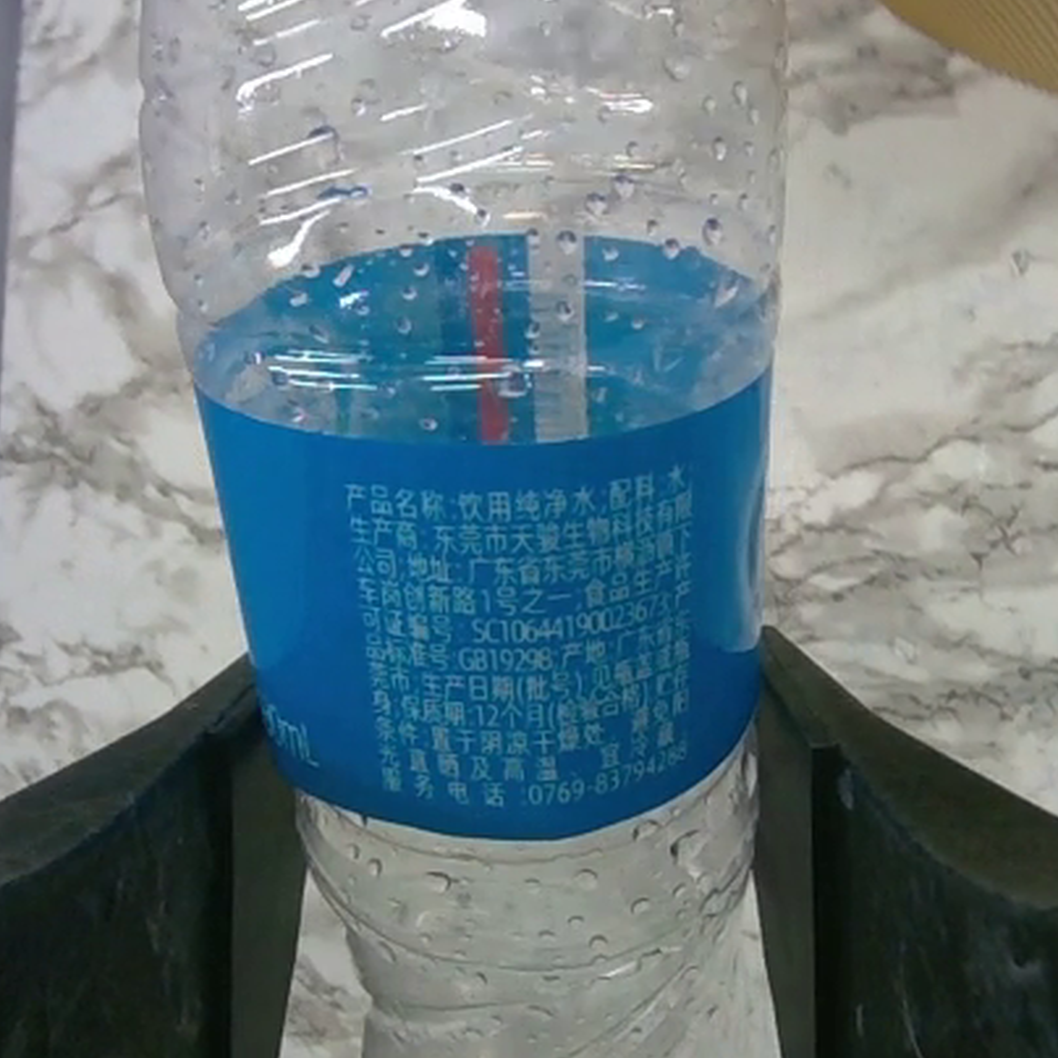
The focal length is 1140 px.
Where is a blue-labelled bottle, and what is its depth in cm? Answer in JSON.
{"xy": [459, 53], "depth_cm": 9.5}
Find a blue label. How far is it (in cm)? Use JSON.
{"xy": [498, 590], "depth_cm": 9.6}
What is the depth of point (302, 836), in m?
0.121
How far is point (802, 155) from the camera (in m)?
0.448
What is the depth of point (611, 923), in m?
0.115
